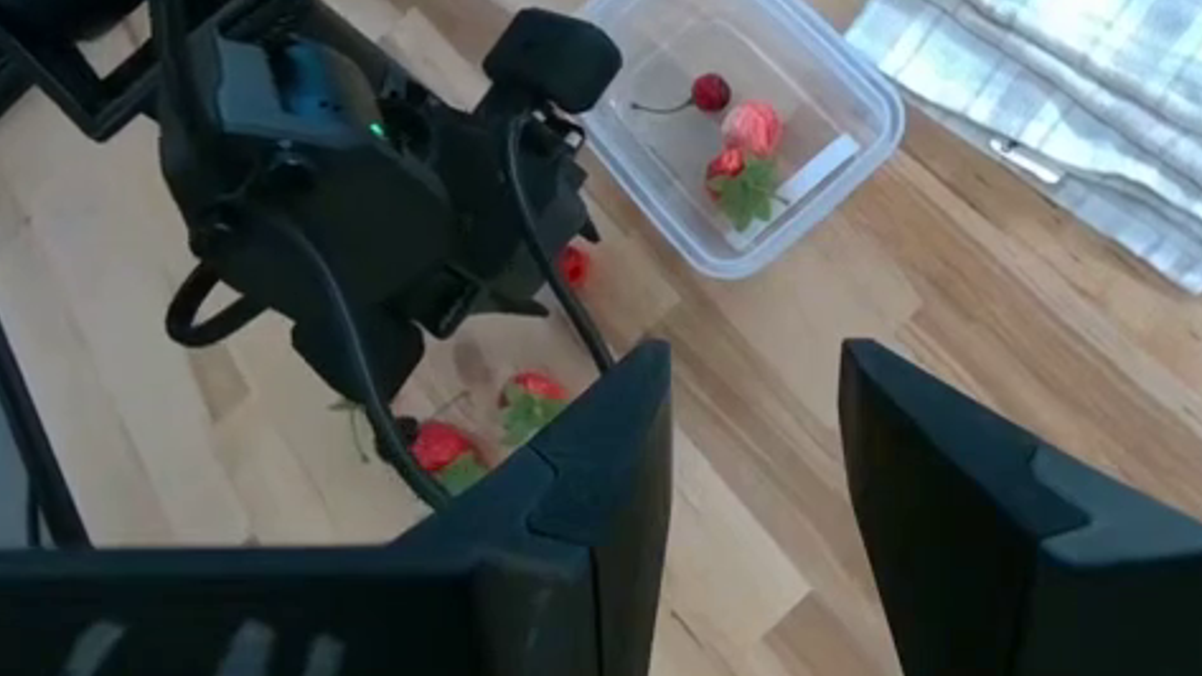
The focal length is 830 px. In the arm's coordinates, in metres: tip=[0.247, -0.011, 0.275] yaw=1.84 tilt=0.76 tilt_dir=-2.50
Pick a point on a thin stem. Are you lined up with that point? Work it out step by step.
Thin stem: pixel (672, 110)
Going straight down, the gripper lands at: (919, 482)
Offset right in the picture ≈ -0.116 m
Offset up in the picture ≈ 0.199 m
Picture right, in the arm's axes = (cos(yaw), sin(yaw)) = (cos(1.84), sin(1.84)) = (-0.266, 0.964)
Picture up, in the arm's axes = (-sin(yaw), cos(yaw)) = (-0.964, -0.266)
Move = offset right × picture right + offset up × picture up = -0.116 × (-0.266, 0.964) + 0.199 × (-0.964, -0.266) = (-0.161, -0.165) m
Target = tip + move = (0.247, -0.011) + (-0.161, -0.165) = (0.086, -0.176) m
Length of the move = √((-0.161)² + (-0.165)²) = 0.231 m
Lined up (within 0.02 m)? 0.231 ≥ 0.02, so no
